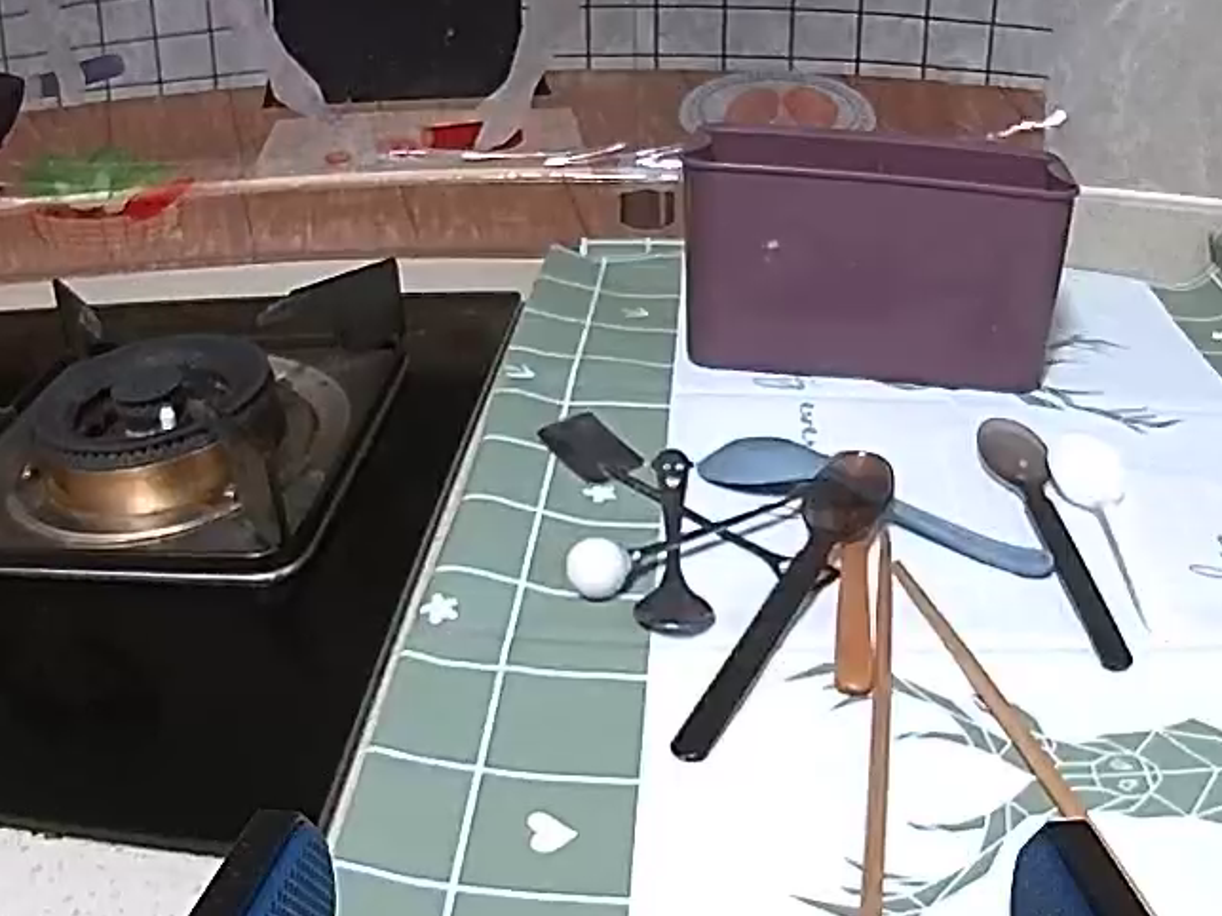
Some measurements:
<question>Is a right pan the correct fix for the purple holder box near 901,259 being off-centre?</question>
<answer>yes</answer>
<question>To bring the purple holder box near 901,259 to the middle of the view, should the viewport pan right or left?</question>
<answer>right</answer>
